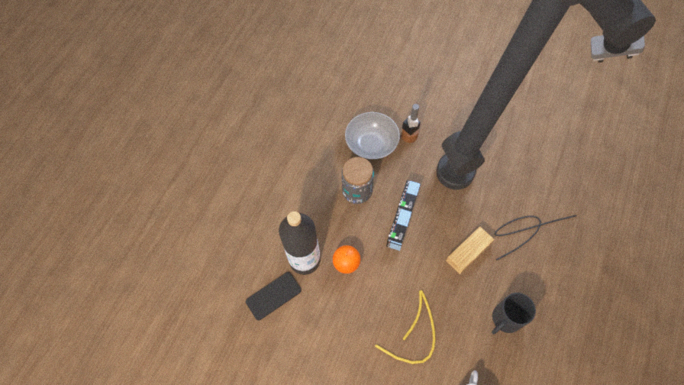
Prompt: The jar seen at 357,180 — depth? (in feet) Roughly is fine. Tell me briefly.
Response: The depth is 5 feet.

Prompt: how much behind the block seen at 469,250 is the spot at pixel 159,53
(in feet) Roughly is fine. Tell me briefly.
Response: The spot at pixel 159,53 is 1 foot farther back.

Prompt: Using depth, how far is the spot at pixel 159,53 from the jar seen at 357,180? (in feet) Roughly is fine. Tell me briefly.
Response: It comes to 3 feet.

